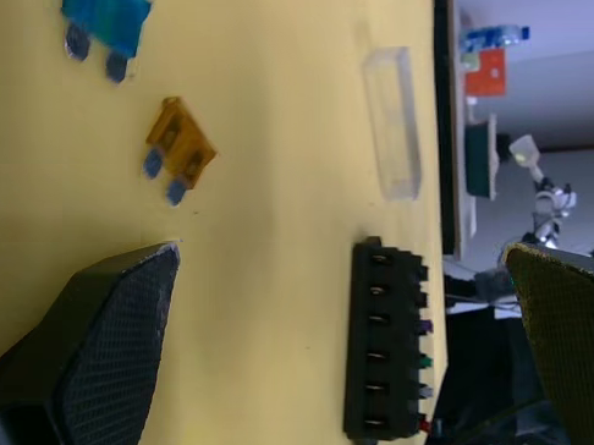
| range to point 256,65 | 0.154 m. |
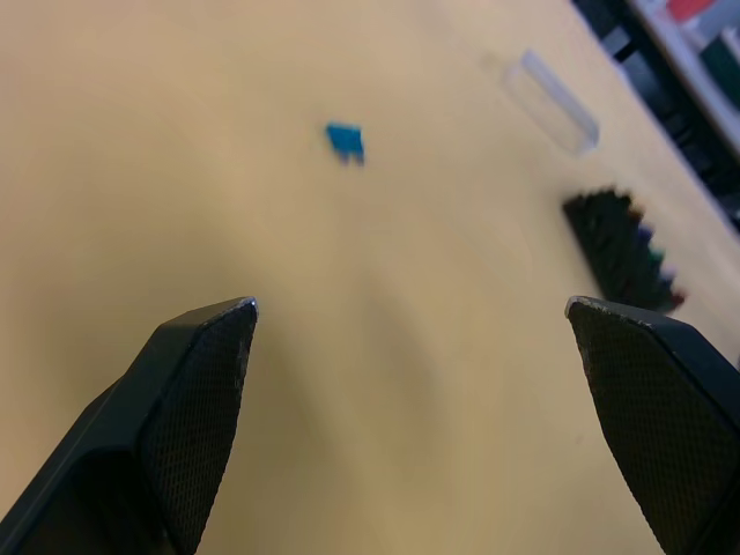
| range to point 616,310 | 0.086 m. |
